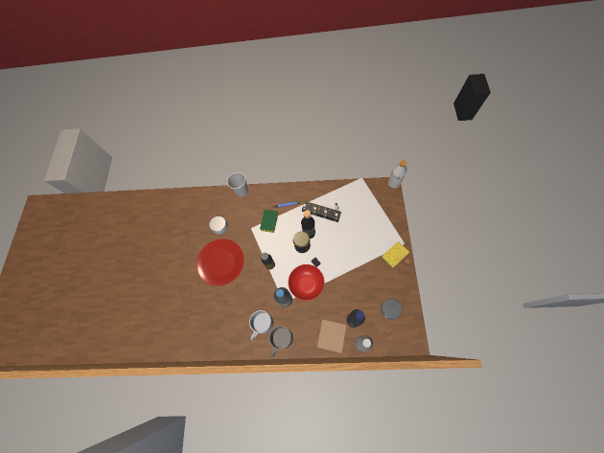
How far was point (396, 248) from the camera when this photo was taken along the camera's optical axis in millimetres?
1349

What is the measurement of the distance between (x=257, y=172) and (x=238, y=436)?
71.43 inches

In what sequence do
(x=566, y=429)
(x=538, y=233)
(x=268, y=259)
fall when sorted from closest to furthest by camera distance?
(x=268, y=259), (x=566, y=429), (x=538, y=233)

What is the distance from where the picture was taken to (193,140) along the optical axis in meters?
2.61

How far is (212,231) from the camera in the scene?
1436 millimetres

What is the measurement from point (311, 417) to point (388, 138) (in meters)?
2.12

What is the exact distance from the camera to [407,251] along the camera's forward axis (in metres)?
1.34

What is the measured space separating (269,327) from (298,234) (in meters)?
0.41

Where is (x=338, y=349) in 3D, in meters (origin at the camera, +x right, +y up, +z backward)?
(0.149, -0.497, -1.212)

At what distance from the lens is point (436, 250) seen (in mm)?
2127

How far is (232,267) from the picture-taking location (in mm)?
1384

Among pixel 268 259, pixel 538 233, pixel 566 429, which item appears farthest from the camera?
pixel 538 233

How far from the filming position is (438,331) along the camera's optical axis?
1.93 meters

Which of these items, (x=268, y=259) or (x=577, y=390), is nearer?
(x=268, y=259)

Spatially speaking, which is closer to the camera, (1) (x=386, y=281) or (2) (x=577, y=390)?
(1) (x=386, y=281)

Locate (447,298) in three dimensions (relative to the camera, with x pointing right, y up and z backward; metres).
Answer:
(0.971, -0.482, -2.003)

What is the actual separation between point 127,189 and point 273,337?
6.357ft

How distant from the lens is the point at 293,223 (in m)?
1.45

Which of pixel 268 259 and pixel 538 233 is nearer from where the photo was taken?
pixel 268 259

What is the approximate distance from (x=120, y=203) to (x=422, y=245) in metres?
1.92

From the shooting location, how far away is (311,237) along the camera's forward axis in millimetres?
1397

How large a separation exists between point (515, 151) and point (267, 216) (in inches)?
85.18

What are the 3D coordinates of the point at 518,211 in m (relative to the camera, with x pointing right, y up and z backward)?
(1.589, 0.112, -2.200)
